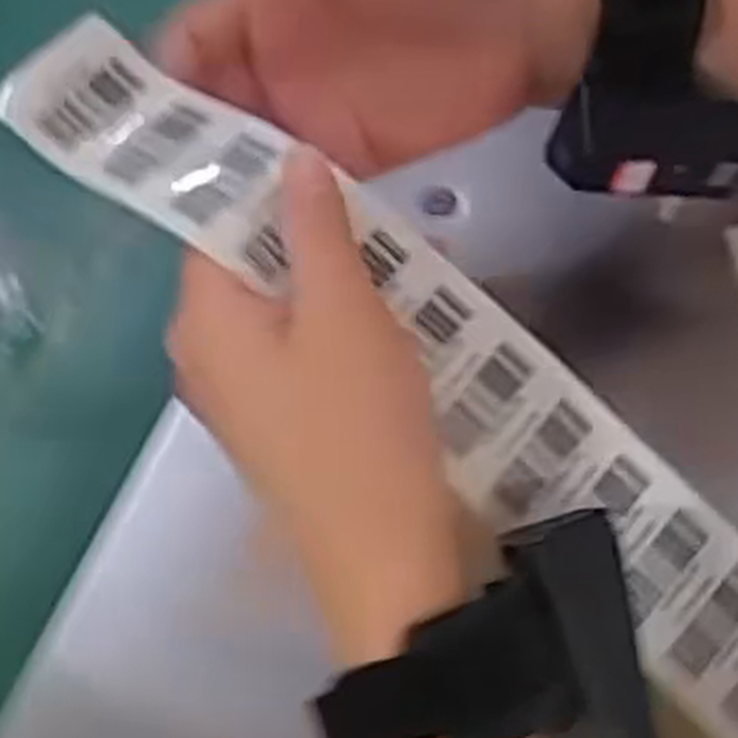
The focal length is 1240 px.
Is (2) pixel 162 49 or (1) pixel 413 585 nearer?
(1) pixel 413 585

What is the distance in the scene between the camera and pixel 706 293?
54.2cm

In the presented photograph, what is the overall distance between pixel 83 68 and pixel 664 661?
25.4 centimetres

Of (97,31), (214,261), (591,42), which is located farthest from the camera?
(591,42)

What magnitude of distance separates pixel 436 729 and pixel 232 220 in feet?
0.504

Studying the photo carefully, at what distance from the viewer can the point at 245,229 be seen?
14.11 inches

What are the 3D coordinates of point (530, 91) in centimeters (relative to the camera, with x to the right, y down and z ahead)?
(5.6, -9.7, 44.1)

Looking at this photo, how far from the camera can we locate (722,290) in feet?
1.777

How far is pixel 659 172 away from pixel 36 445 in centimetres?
27.6

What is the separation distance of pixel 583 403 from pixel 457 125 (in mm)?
121

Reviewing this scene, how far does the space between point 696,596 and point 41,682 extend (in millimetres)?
226

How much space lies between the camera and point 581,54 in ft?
1.424

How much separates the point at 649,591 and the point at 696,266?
0.217 metres

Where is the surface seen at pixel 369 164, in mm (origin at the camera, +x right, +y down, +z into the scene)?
(0, -74, 452)

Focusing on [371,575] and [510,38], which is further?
[510,38]

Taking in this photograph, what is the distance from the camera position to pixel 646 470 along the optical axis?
0.384m

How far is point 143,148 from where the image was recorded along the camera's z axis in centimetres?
37.2

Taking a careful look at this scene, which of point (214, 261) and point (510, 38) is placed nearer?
point (214, 261)

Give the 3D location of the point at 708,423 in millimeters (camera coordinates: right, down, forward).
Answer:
(131, 21, 485)

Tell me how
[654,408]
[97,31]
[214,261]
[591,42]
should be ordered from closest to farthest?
[214,261] < [97,31] < [591,42] < [654,408]

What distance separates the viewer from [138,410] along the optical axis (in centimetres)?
53.5

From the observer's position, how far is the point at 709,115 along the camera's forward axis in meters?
0.423

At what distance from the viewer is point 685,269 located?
1.821ft
